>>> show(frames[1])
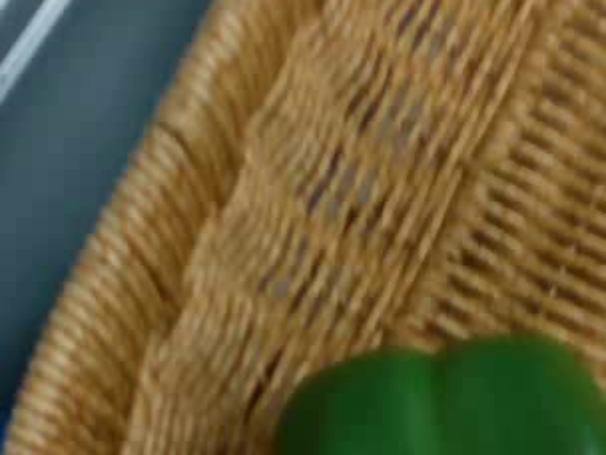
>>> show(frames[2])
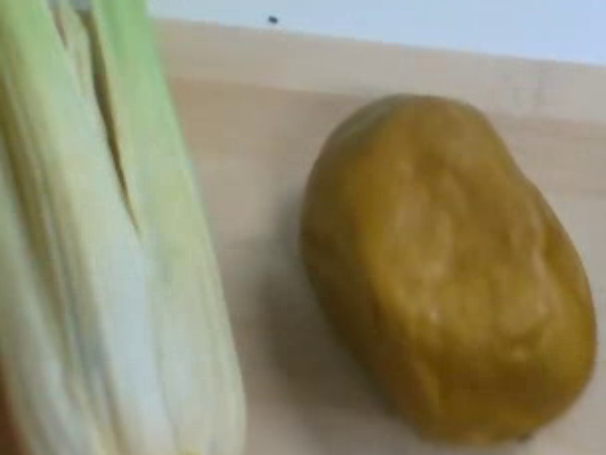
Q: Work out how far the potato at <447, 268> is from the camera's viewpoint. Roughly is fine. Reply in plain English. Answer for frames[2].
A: Somewhere near 0.28 m.
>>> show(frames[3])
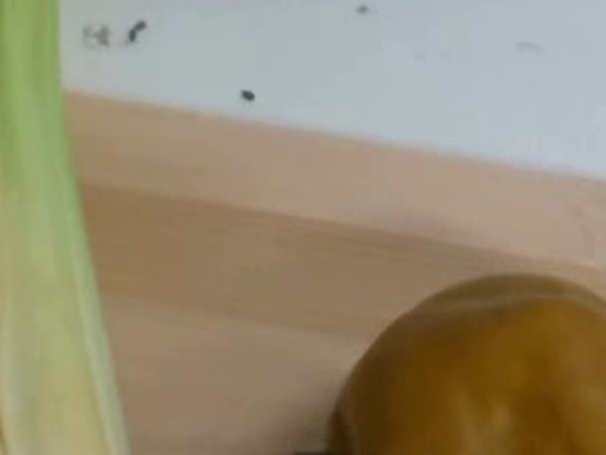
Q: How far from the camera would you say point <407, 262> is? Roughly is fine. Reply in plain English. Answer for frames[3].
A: 0.24 m.
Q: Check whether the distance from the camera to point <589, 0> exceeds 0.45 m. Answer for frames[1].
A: no
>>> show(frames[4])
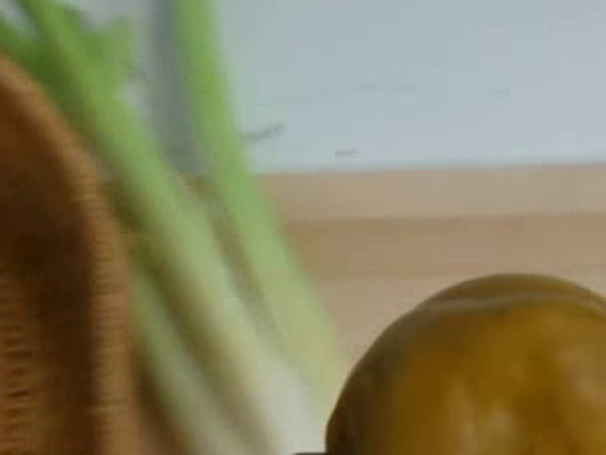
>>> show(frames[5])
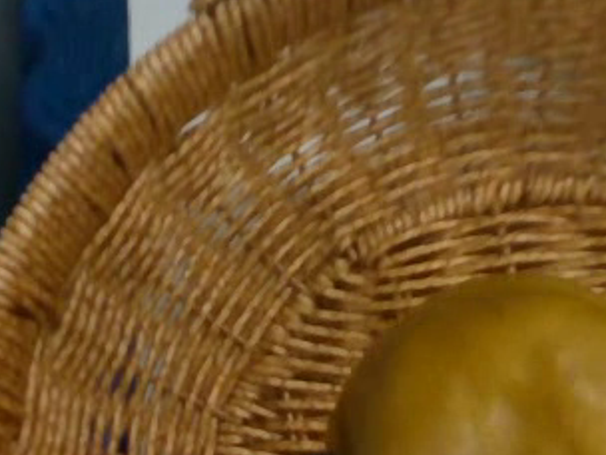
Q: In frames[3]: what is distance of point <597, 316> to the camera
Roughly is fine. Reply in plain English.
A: The camera is 0.16 m from point <597, 316>.
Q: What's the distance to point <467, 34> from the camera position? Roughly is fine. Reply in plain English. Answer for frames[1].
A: Its depth is about 0.27 m.
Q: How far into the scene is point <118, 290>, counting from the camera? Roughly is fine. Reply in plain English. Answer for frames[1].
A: Its depth is about 0.22 m.
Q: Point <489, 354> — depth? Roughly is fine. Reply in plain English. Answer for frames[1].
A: The camera is 0.21 m from point <489, 354>.
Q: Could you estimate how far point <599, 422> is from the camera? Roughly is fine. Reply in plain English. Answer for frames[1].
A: It's about 0.20 m away.
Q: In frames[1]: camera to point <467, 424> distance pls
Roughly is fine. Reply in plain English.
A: The depth is 0.20 m.
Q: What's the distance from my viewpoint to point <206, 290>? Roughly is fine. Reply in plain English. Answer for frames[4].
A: Depth: 0.40 m.
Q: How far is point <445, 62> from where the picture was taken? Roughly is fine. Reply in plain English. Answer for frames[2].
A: 0.37 m or so.
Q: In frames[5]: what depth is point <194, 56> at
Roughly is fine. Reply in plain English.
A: The camera is 0.28 m from point <194, 56>.
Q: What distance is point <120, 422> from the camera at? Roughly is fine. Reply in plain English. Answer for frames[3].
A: 0.21 m.
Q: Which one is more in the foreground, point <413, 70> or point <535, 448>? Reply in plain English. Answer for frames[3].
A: The closer one is point <535, 448>.
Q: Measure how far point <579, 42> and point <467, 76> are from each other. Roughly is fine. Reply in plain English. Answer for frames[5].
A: It comes to 0.03 m.
